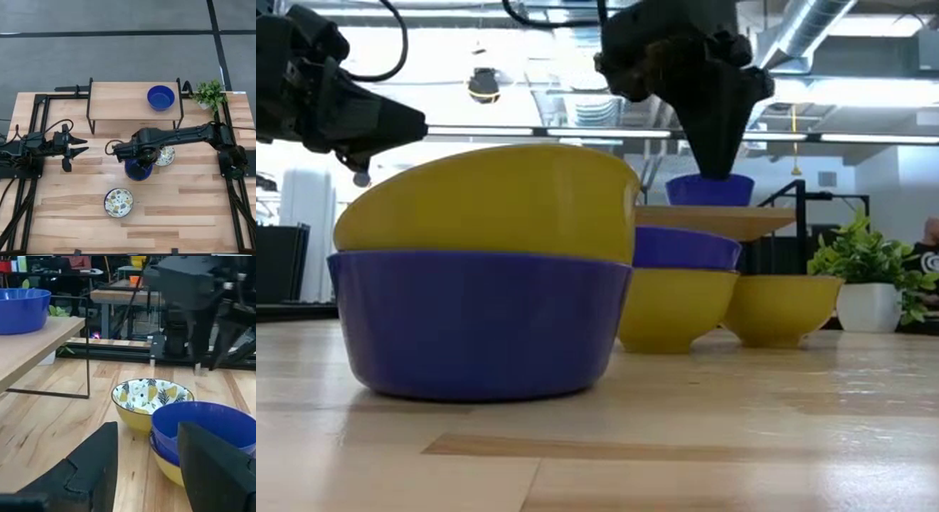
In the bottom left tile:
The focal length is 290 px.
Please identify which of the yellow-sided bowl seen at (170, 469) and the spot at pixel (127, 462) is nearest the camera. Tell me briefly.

Closer: the yellow-sided bowl seen at (170, 469)

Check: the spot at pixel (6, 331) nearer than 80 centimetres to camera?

yes

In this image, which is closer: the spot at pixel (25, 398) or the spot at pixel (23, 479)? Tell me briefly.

The spot at pixel (23, 479), by the look of it.

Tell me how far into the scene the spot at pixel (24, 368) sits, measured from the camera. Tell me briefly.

Close to 29.2 centimetres.

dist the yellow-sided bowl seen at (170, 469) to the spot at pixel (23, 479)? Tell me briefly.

Roughly 17.5 centimetres.

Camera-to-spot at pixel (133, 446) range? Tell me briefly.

Depth: 41.5 centimetres.

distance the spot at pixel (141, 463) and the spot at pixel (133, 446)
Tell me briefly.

Approximately 3.8 centimetres.

